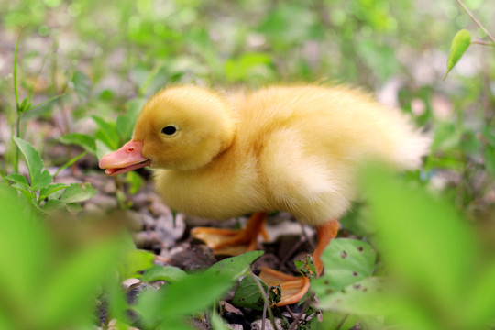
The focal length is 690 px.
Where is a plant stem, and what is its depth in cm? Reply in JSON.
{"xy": [17, 106], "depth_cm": 32.3}
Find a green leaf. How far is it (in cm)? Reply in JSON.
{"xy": [421, 239], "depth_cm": 20.0}
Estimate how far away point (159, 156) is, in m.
0.339
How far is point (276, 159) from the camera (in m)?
0.326
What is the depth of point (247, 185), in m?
0.333
